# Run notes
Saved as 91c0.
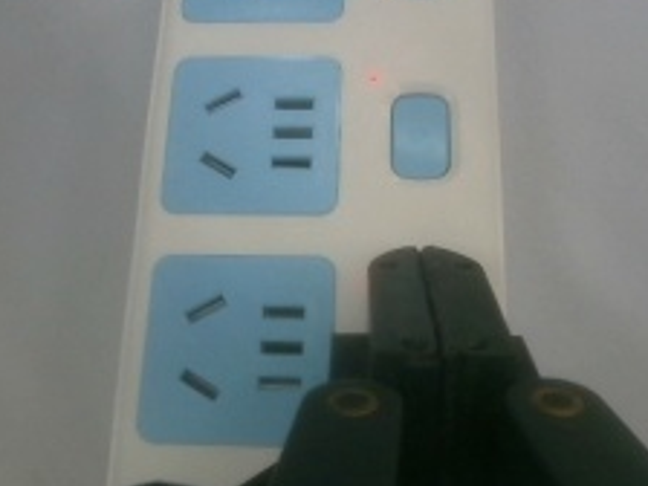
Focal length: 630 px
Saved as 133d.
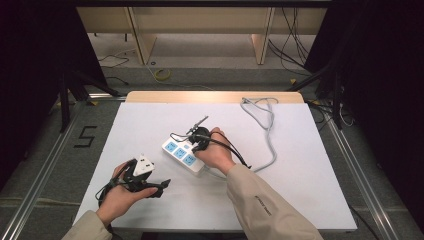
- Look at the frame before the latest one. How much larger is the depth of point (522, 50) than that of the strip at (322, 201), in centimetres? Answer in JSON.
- {"estimate_cm": 3.8}
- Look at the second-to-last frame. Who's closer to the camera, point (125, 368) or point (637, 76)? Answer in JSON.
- {"estimate": "point (125, 368)"}
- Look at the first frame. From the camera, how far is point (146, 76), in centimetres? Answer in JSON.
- {"estimate_cm": 16.5}
